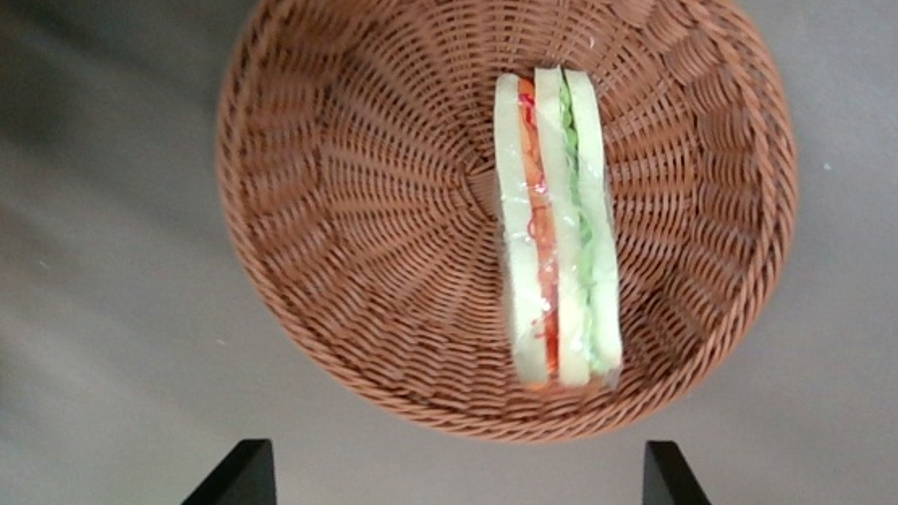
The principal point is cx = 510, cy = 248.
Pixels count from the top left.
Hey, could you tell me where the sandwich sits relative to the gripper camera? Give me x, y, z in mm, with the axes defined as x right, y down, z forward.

(21, -8, 275)

